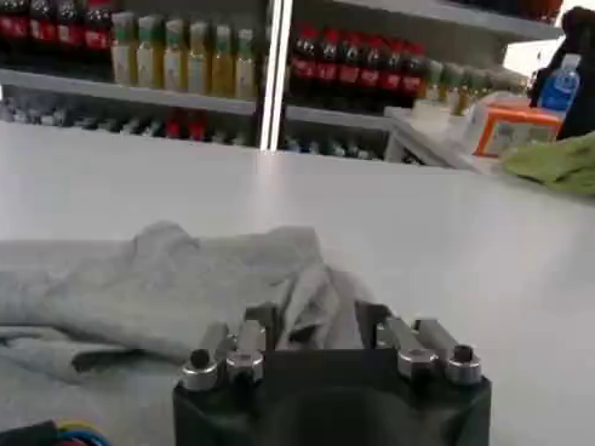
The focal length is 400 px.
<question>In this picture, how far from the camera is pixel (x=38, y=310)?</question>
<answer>That's 22.2cm.</answer>
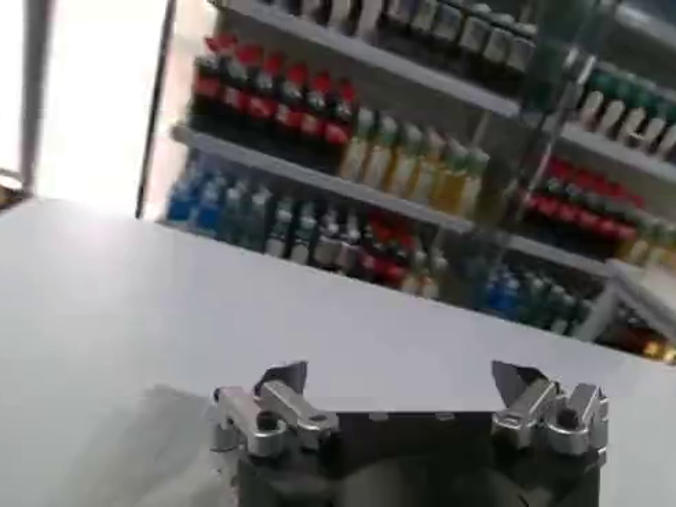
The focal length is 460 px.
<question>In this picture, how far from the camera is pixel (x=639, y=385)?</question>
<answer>That's 57.2cm.</answer>
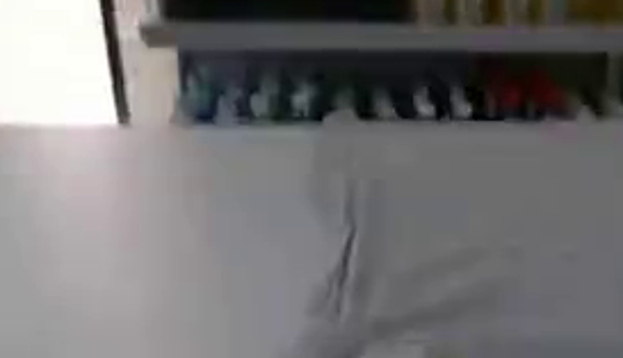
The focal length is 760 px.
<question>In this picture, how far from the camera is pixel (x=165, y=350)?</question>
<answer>That's 32.3cm.</answer>
